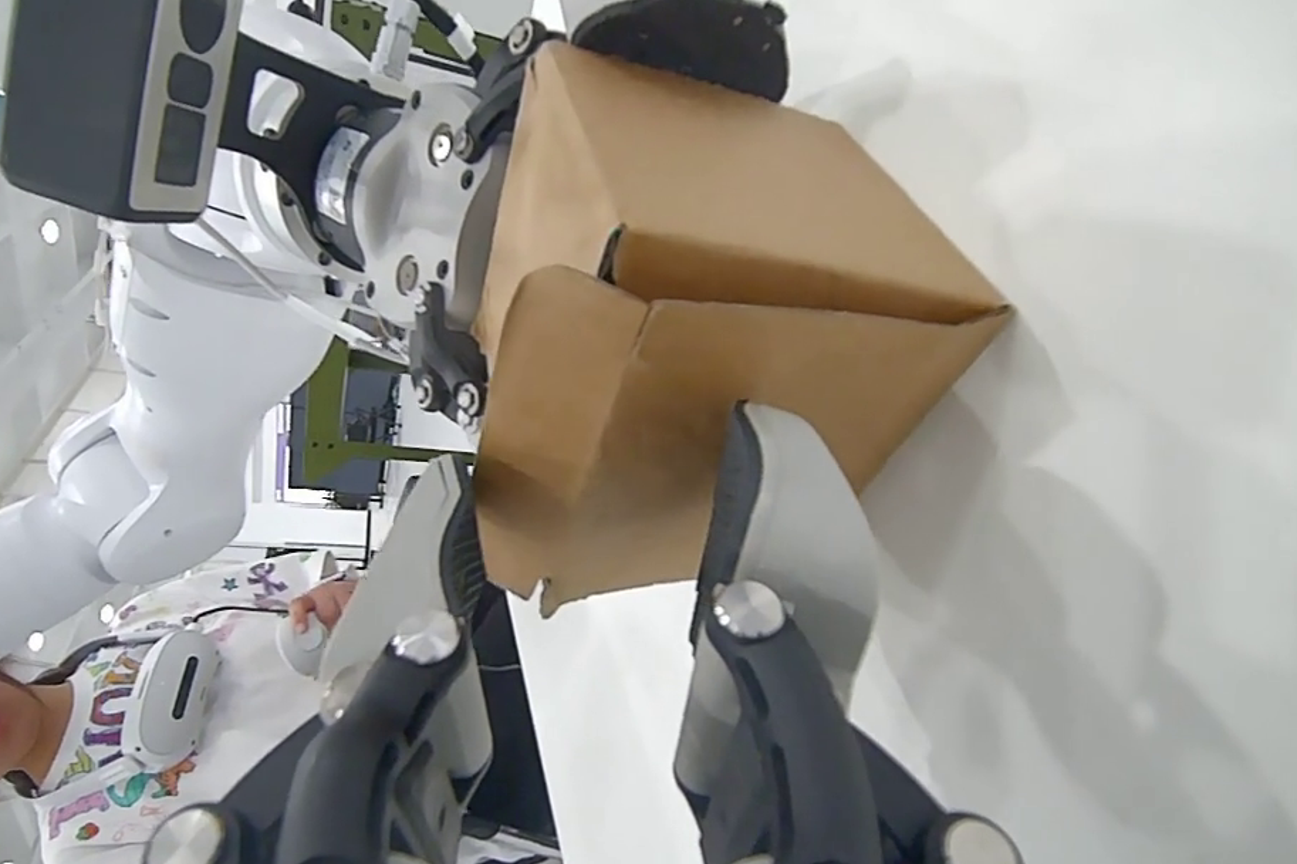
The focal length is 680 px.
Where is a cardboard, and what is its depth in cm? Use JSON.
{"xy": [698, 252], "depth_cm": 10.8}
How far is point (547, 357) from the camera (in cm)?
11.7
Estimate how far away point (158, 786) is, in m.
0.732
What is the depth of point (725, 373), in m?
0.120
